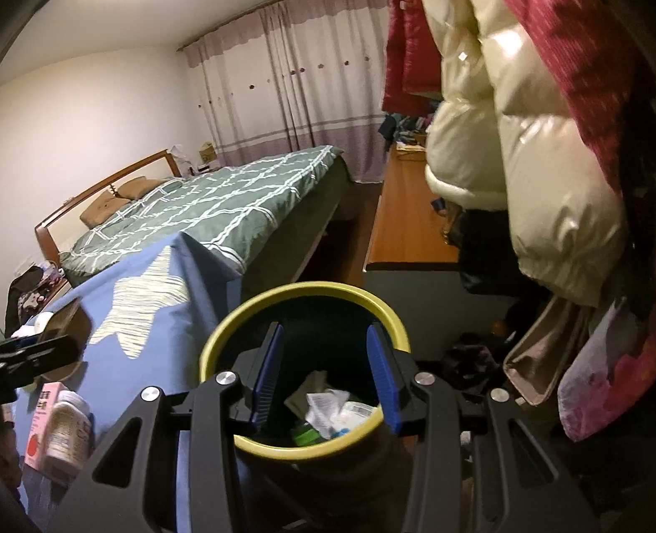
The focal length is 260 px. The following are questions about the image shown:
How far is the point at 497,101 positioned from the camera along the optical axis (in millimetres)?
134

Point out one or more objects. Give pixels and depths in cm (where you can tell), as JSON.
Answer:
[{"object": "wooden desk", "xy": [411, 219], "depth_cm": 72.5}, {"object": "pink box", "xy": [41, 420]}, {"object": "green-quilted bed", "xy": [227, 202], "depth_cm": 119.0}]

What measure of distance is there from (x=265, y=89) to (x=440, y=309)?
304.6cm

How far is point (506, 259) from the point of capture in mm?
284

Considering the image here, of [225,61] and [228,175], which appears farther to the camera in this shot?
[225,61]

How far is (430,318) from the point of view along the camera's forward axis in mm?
621

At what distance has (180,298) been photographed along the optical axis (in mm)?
305

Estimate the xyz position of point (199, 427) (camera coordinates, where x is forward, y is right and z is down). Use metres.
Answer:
(0.052, -0.034, 0.043)

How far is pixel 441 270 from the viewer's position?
1.765 ft

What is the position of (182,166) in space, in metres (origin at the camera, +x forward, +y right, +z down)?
(2.772, -1.884, -1.311)

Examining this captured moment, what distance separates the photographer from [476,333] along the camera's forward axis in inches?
23.45

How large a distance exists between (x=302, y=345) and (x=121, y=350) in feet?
0.865

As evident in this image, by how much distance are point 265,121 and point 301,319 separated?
3037 millimetres

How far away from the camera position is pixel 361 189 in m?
2.758

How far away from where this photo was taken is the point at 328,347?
1.244 feet

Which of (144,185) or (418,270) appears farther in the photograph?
(144,185)

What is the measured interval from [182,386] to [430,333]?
2.061ft

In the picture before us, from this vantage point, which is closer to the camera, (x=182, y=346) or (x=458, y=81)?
(x=458, y=81)
